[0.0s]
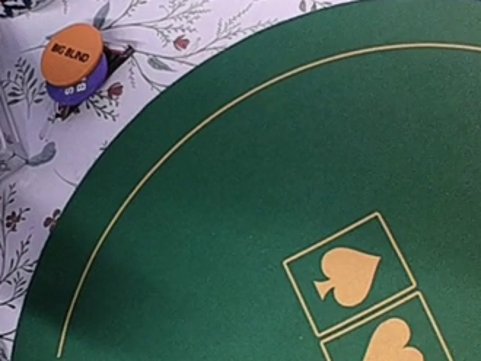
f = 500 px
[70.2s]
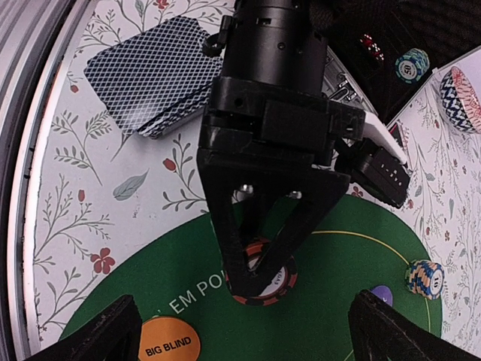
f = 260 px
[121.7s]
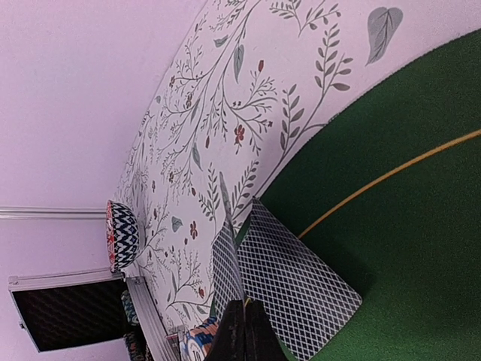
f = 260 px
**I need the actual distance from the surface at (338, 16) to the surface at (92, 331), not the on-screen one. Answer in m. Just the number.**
0.615

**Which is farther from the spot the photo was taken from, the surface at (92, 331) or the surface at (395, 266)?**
surface at (92, 331)

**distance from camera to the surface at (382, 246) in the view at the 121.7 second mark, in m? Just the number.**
0.092

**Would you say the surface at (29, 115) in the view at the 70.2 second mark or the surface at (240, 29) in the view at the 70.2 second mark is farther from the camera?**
surface at (29, 115) in the view at the 70.2 second mark

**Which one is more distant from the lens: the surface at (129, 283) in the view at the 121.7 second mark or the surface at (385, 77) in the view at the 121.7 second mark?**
surface at (129, 283) in the view at the 121.7 second mark

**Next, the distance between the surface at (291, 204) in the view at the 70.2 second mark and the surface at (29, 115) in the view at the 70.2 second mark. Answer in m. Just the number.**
0.244

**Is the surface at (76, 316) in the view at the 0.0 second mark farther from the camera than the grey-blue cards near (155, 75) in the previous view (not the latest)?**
yes

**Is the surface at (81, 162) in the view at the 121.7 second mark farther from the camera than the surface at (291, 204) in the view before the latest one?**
yes

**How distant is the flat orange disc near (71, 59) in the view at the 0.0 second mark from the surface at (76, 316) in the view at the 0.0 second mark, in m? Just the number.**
0.166

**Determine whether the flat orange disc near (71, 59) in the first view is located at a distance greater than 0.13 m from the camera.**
yes

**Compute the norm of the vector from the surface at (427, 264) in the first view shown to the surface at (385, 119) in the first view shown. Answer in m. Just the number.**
0.079

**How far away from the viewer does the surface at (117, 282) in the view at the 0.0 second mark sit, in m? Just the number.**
0.271

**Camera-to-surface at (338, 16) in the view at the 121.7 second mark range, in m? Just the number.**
0.110

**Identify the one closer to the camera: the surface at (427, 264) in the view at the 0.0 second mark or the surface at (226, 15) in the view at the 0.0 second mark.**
surface at (427, 264) in the view at the 0.0 second mark

